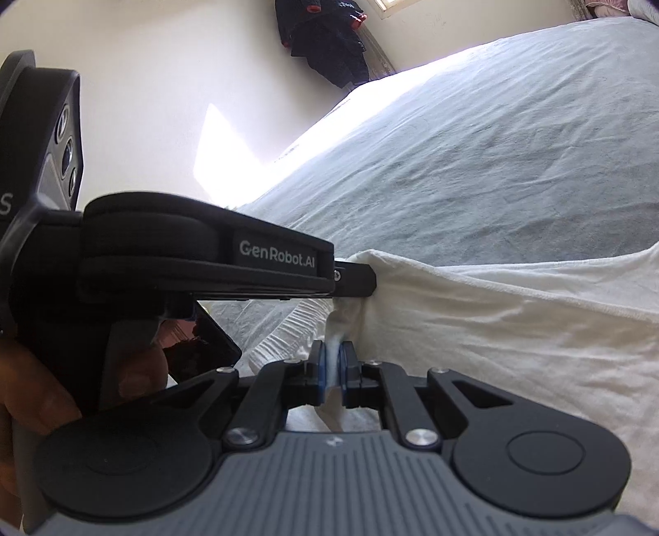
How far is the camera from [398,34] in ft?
6.046

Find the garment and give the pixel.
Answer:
(514,322)

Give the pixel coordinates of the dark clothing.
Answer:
(325, 37)

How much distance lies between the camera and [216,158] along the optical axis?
1559mm

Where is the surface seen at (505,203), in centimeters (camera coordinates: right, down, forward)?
(14.5, -5.9, 22.2)

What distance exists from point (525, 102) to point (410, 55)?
222.1 centimetres

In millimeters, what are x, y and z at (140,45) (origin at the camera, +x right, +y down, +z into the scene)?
(-1118, -1333, 1151)

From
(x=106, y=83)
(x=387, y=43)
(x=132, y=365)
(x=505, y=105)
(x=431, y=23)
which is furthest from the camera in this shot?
(x=387, y=43)

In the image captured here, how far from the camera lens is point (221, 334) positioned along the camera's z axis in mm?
305

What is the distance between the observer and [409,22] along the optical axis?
1.727 m

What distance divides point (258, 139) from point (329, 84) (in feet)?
2.792

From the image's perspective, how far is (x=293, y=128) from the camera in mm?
1895

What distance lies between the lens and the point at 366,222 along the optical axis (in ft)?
1.098

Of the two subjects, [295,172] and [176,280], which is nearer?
[176,280]

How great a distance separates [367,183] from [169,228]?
38.2 centimetres

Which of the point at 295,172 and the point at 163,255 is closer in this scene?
the point at 163,255

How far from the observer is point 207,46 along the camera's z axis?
1455 mm

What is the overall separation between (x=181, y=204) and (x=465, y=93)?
637 mm

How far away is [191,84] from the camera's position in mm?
1422
